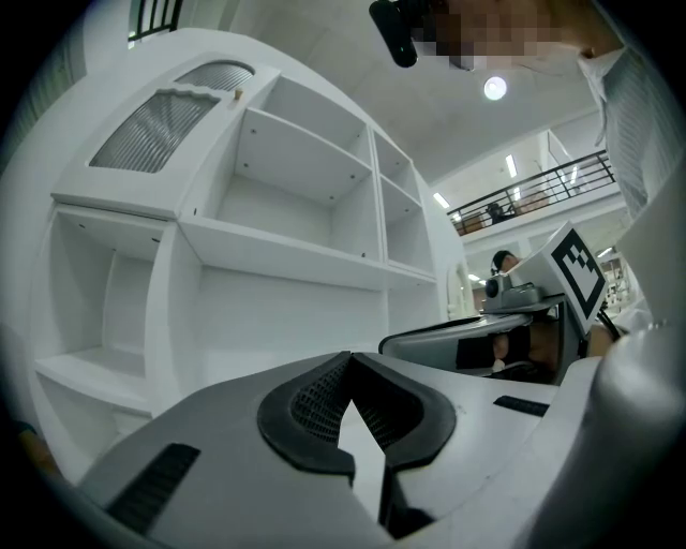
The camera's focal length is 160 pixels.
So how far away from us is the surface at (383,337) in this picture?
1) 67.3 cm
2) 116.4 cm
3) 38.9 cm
1) 67.3 cm
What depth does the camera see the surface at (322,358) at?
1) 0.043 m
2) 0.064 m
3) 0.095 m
3) 0.095 m
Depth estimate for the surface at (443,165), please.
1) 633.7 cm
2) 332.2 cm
2) 332.2 cm
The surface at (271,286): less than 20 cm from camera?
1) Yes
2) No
2) No
